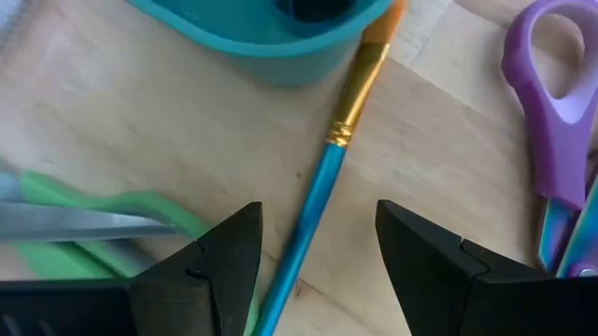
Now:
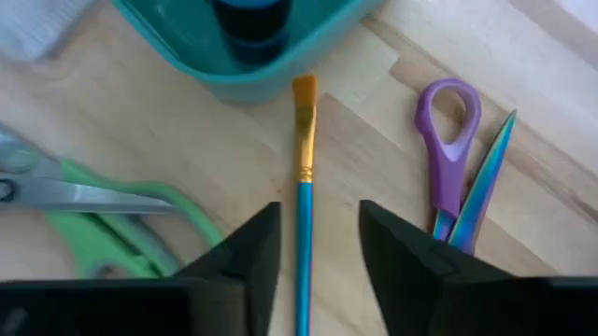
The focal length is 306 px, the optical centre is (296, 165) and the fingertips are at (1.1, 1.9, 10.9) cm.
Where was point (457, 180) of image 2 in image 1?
[579, 151]
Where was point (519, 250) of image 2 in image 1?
out of view
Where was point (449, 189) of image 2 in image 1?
[567, 165]
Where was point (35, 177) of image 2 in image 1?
out of view
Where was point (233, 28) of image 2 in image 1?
out of view
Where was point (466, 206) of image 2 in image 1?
[595, 190]
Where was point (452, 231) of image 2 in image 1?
[574, 230]
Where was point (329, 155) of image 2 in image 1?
[374, 133]
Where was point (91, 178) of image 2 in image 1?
[58, 194]
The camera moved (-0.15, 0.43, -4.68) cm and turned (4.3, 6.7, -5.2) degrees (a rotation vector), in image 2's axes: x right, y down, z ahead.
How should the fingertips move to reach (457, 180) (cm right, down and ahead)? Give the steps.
In image 1: (579, 151)
Lens distortion: small
Corrected for the turn = (579, 151) rotated by (-4.3, -6.7, 5.2) degrees = (519, 196)
Shift in x = 519 - 457 = 62 px
Pixels from centre = 519 - 296 = 223 px
Depth = (focal length * move right - pixels from centre * move ahead) / shift = (306 * (-0.15) - 223 * (-4.68)) / 62 = (-45.9 - (-1043.64)) / 62 = 997.74 / 62 = 16.1 cm
Right of the camera = (x - centre x) * depth / focal length = (457 - 296) * 16.1 / 306 = 8.5 cm
Down from the camera = (y - centre y) * depth / focal length = (180 - 165) * 16.1 / 306 = 0.8 cm
Offset = (right, down, depth) - fingertips = (8.5, 0.8, 16.1) - (1.1, 1.9, 10.9) = (7.4, -1.1, 5.2) cm
If I closed now, would that point be between the fingertips? no
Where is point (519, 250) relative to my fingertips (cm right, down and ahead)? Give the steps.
In image 1: out of view, so can't triangulate
Depth by eye: about 16.8 cm
Right of the camera: about 12.4 cm
Down from the camera: about 4.7 cm
Offset = (right, down, depth) - fingertips = (12.4, 4.7, 16.8) - (1.1, 1.9, 10.9) = (11.3, 2.8, 5.9) cm
If I closed now, would that point be between the fingertips? no
